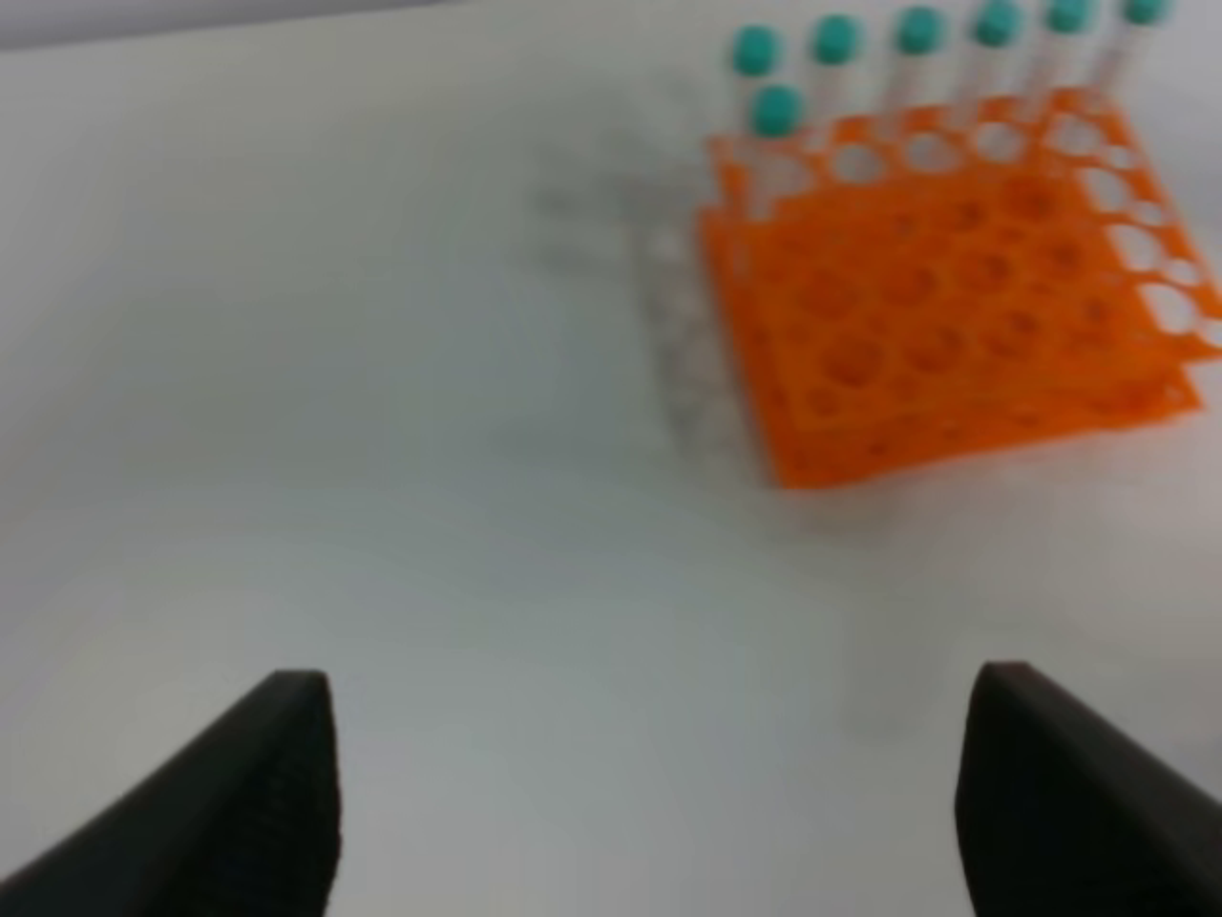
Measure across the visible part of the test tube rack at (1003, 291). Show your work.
True size ≈ 21.6 cm
Edge pixels: (723, 322), (1186, 232)
Apparent size = √((1186 − 723)² + (322 − 232)²) = 472 px
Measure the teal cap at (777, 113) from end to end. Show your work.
True size ≈ 2.0 cm
Edge pixels: (777, 86), (777, 138)
Apparent size = 138 − 86 = 52 px
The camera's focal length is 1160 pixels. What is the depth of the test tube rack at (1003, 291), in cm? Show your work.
Depth = focal length × true size / apparent size = 1160 × 21.6 / 472 = 53.1 cm
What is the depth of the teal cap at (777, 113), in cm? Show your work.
Depth = focal length × true size / apparent size = 1160 × 2.0 / 52 = 44.6 cm
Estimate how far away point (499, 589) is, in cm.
48.4
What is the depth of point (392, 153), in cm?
61.7
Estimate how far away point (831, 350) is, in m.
0.489
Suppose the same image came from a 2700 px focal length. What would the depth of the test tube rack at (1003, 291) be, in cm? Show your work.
Depth = focal length × true size / apparent size = 2700 × 21.6 / 472 = 123.6 cm
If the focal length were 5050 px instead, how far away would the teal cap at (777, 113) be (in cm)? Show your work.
Depth = focal length × true size / apparent size = 5050 × 2.0 / 52 = 194.2 cm
